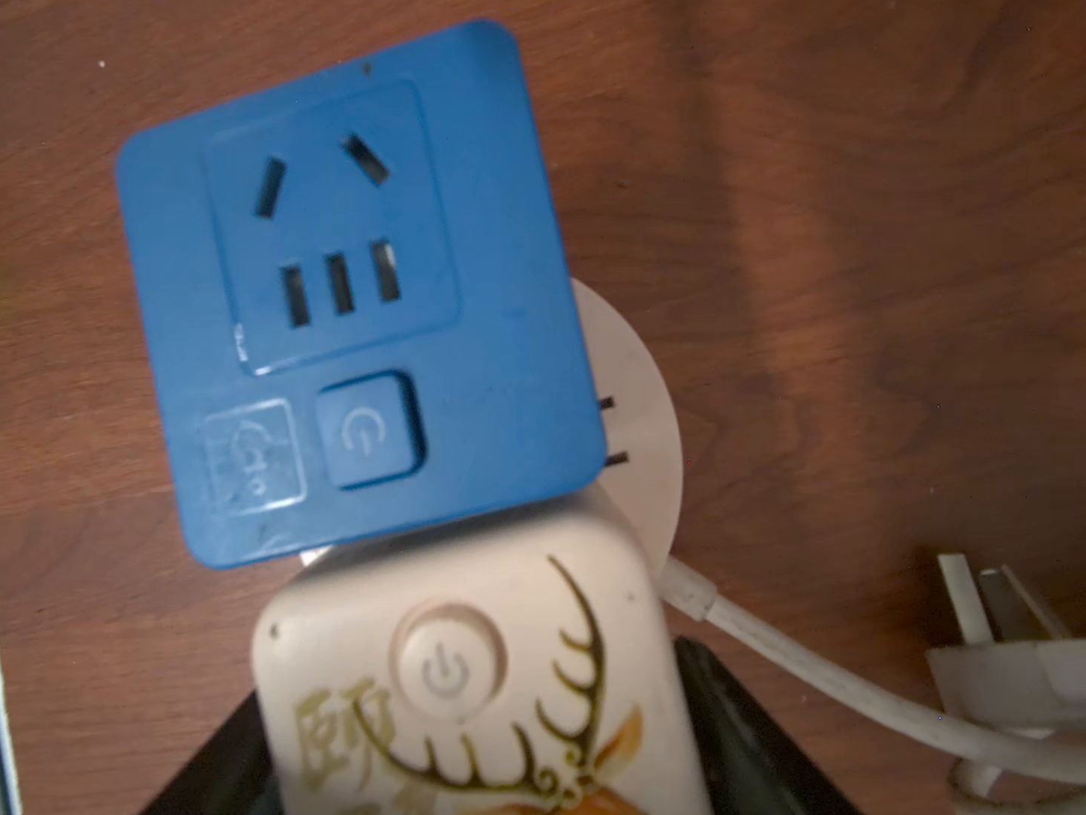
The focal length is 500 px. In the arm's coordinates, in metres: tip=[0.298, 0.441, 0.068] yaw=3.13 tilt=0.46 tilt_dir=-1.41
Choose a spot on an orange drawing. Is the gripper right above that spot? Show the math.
Orange drawing: pixel (580, 813)
Spot straight below the gripper: (508, 679)
Offset right in the image ≈ 0.011 m
Offset up in the image ≈ 0.006 m (as if seen from straight overhead; perspective puts the point's pixel below the landing spot)
Image right, in the arm's axes = (cos(yaw), sin(yaw)) = (cos(3.13), sin(3.13)) = (-1.000, 0.012)
Image up, in the arm's axes = (-sin(yaw), cos(yaw)) = (-0.012, -1.000)
Move = offset right × image right + offset up × image up = 0.011 × (-1.000, 0.012) + 0.006 × (-0.012, -1.000) = (-0.011, -0.006) m
Goal = tip + move = (0.298, 0.441) + (-0.011, -0.006) = (0.287, 0.435) m
Distance to move = √((-0.011)² + (-0.006)²) = 0.013 m
Lined up (within 0.02 m)? 0.013 < 0.02, so yes
